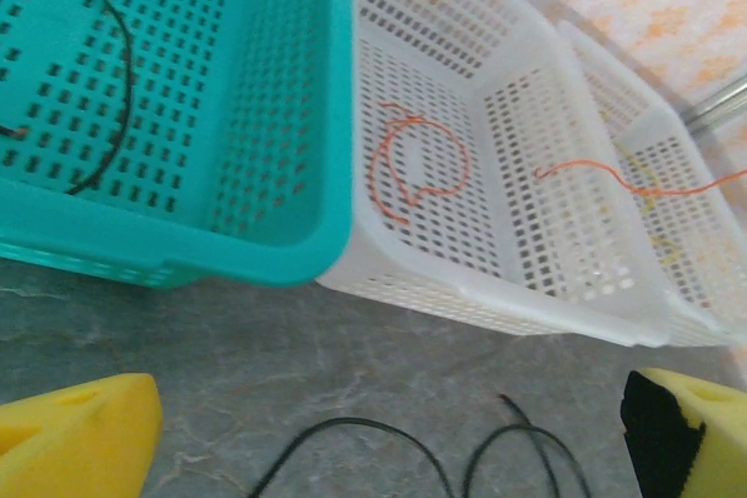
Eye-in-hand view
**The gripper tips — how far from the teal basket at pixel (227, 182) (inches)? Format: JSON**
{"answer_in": 7}

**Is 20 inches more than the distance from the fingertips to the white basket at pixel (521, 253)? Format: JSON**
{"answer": true}

